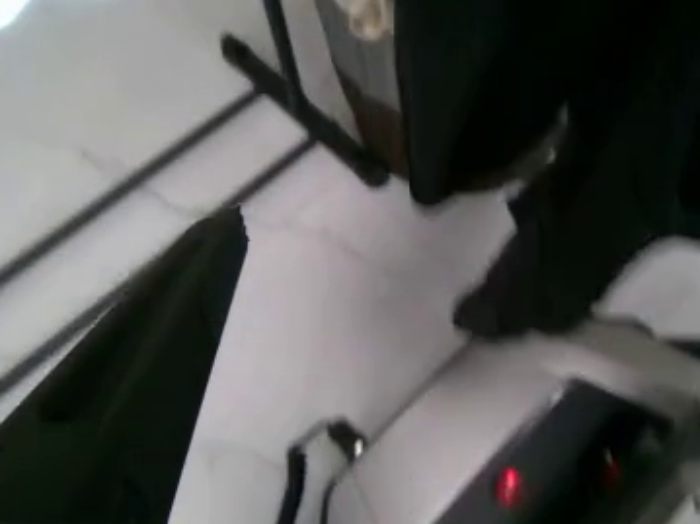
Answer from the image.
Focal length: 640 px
Point (2, 63) closer than 20 inches to the lens? Answer yes or no. no
Point (168, 207) closer than 80 inches to the lens? Answer yes or no. yes
Point (617, 410) closer than 11 inches to the lens? Answer yes or no. no
Point (357, 521) closer than 44 inches to the lens? Answer yes or no. yes
Point (119, 127) closer than 28 inches to the lens? Answer yes or no. no
Point (4, 199) closer than 90 inches to the lens? Answer yes or no. yes
